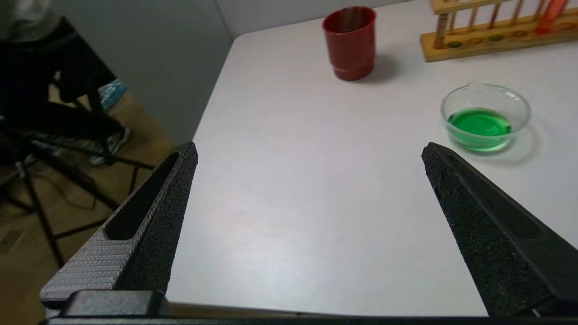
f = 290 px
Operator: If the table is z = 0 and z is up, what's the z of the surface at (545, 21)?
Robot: 2.3cm
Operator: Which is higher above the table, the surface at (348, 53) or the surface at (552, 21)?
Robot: the surface at (348, 53)
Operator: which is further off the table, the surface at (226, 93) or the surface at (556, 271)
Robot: the surface at (556, 271)
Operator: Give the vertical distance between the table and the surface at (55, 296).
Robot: 26.8cm
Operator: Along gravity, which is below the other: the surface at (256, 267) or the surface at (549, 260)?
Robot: the surface at (256, 267)
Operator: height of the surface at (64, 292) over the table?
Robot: 26.8cm
